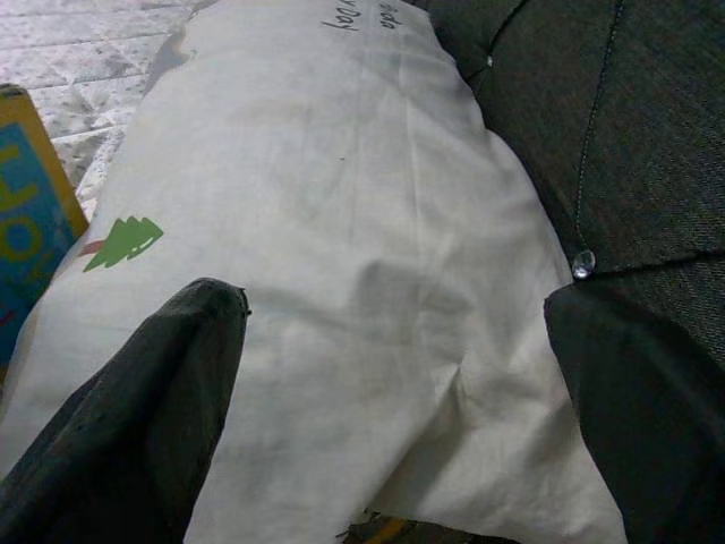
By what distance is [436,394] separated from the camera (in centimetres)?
23.8

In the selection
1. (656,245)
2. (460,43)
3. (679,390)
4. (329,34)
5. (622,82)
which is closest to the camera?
(679,390)

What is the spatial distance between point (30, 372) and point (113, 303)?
0.06 metres

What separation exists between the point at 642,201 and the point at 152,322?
0.25m

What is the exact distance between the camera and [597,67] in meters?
0.28

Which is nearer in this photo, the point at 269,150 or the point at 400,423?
the point at 400,423

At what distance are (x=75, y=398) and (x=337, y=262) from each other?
17.8cm

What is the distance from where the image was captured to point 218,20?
0.45 m

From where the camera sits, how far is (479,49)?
0.46 m

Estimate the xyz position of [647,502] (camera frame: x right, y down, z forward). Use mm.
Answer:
(43, 36, 71)

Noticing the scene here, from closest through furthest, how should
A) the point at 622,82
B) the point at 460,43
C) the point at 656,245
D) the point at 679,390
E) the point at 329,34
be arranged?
the point at 679,390 < the point at 656,245 < the point at 622,82 < the point at 329,34 < the point at 460,43

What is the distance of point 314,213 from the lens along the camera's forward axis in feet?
0.84

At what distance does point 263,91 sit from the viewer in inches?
12.90

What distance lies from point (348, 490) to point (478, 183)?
0.623ft

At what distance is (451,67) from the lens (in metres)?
0.43

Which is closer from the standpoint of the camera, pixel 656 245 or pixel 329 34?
pixel 656 245

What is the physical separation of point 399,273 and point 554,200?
0.473 ft

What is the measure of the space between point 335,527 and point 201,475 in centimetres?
20.4

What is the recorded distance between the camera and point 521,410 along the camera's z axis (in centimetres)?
23.0

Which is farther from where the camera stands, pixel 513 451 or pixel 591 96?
pixel 591 96

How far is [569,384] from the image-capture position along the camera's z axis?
0.10 metres

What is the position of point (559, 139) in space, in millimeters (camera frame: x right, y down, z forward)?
(132, -87, 312)

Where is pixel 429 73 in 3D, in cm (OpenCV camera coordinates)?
(5.6, -16.5, 39.2)
